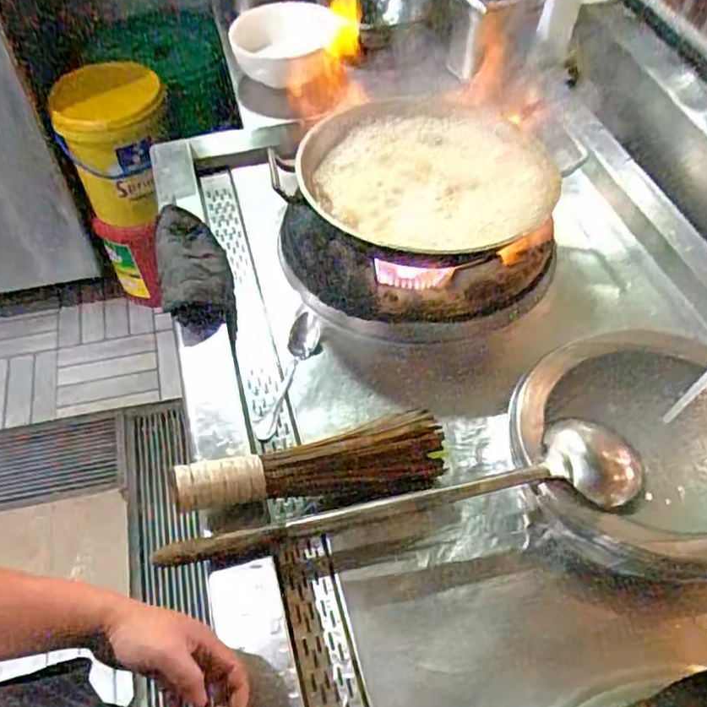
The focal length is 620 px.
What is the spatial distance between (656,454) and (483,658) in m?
0.299

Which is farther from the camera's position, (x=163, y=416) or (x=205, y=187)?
(x=163, y=416)

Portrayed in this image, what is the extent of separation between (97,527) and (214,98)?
1157 millimetres

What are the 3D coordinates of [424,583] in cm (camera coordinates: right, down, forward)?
(7.5, 24.5, 64.5)

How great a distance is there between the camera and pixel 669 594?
629 millimetres

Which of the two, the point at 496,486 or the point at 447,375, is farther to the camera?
the point at 447,375

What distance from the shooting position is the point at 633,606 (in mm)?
626

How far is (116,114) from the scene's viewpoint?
160.3cm

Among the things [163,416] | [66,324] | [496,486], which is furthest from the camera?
[66,324]

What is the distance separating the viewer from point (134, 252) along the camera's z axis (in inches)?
73.59

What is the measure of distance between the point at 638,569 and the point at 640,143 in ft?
2.432

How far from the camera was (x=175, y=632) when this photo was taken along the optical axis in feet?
1.584

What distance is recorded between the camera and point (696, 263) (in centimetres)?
94.2

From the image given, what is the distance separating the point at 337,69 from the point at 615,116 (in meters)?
0.480

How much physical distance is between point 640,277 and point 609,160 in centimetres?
26.0

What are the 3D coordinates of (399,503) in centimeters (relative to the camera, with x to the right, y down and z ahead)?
(4.8, 15.6, 63.7)

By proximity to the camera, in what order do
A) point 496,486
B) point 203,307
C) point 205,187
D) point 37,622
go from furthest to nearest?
point 205,187 → point 203,307 → point 496,486 → point 37,622

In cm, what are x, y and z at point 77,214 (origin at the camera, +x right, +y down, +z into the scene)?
(-82.6, -40.6, 187.1)

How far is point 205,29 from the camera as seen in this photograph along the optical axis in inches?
58.70

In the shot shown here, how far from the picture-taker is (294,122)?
117.9 centimetres

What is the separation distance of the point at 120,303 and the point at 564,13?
1.410 m

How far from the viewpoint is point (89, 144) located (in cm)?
165.3

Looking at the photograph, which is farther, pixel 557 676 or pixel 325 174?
pixel 325 174
